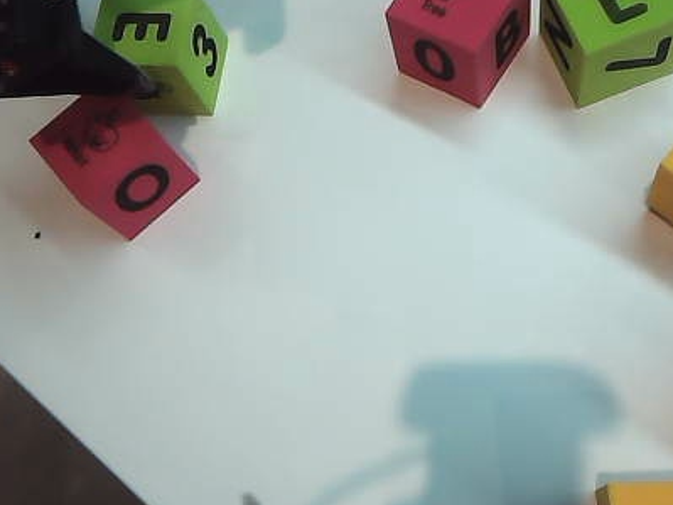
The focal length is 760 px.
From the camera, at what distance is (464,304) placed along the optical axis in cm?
36.2

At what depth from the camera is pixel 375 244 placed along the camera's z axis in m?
0.382

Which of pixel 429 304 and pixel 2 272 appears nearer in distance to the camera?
pixel 429 304

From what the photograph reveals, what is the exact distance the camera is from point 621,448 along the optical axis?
0.327m

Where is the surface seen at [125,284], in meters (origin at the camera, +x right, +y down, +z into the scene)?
(-0.111, 0.017, 0.405)

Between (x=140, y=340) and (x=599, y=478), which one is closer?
(x=599, y=478)

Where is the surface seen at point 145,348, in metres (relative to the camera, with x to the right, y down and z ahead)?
(-0.096, 0.049, 0.390)

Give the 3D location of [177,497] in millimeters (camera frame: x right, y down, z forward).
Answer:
(-74, 114, 362)

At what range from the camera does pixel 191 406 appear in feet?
1.229

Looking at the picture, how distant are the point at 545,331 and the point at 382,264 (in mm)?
84

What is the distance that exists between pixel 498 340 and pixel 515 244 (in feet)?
0.157

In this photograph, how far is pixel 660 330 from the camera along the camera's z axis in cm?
33.9

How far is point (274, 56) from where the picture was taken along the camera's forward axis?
0.433 meters

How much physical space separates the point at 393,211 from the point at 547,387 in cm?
11.3

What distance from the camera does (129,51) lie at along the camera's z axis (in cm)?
39.1

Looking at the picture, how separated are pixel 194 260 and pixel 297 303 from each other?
0.203 ft

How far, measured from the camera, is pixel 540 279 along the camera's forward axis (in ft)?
1.174

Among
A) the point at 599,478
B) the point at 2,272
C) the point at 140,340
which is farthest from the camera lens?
the point at 2,272

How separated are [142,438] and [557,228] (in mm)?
224

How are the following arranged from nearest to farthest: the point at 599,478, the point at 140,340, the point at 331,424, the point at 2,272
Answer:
the point at 599,478
the point at 331,424
the point at 140,340
the point at 2,272

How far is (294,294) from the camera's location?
0.382 meters

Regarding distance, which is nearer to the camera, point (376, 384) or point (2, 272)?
point (376, 384)

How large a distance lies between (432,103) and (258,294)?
134 mm
